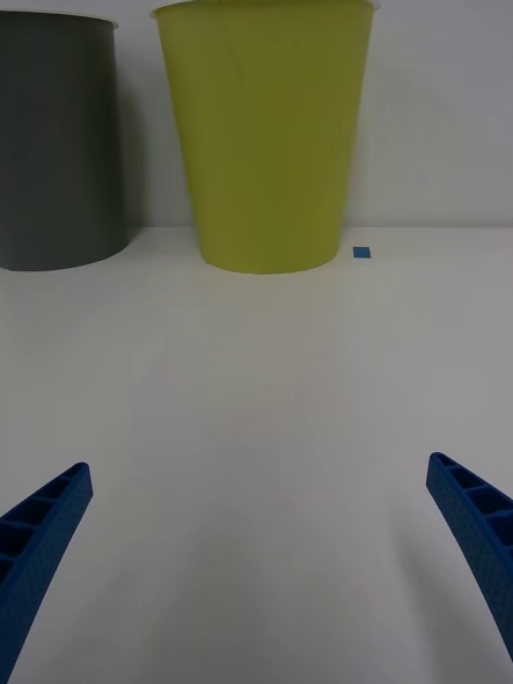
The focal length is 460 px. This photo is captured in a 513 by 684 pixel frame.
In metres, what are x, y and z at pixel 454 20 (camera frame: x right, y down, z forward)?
(0.214, -0.347, 0.481)

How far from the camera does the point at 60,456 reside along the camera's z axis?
244mm

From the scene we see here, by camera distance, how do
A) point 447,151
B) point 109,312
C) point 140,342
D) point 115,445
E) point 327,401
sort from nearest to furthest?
point 115,445 < point 327,401 < point 140,342 < point 109,312 < point 447,151

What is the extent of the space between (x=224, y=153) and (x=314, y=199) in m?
0.094

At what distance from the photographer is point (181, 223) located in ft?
2.081

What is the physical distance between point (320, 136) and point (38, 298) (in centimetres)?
29.8

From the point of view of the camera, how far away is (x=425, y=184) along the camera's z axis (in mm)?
574

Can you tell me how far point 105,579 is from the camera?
0.182 m

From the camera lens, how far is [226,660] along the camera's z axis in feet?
0.509

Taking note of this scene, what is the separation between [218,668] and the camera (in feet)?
0.502

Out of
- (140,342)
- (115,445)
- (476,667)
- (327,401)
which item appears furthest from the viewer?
(140,342)

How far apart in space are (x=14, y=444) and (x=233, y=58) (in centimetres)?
32.4

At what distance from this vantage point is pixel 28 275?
483mm

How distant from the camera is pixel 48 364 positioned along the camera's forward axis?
0.325 m

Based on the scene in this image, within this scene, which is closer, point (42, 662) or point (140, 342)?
point (42, 662)

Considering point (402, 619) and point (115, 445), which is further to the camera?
point (115, 445)

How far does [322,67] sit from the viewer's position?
367 mm

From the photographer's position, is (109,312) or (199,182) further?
(199,182)

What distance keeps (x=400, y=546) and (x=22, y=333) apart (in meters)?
0.319

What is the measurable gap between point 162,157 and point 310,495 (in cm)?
50.6

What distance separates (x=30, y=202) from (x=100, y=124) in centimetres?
10.7

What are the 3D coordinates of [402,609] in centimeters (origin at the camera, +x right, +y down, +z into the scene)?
(5.4, 10.0, 16.8)

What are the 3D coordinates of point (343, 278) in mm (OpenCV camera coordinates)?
(86, -62, 448)
